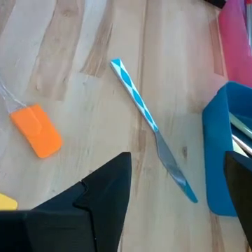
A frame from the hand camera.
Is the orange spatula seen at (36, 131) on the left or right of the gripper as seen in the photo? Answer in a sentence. To grasp the orange spatula seen at (36, 131), the jaws have to slide left.
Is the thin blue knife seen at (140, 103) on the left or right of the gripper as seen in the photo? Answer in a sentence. To grasp the thin blue knife seen at (140, 103), the jaws have to slide left.
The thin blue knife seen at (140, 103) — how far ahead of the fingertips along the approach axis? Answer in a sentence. In the pointing direction, the distance still to close between the jaws and the thin blue knife seen at (140, 103) is 21.5 cm.
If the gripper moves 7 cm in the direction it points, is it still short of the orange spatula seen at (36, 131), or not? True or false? True.
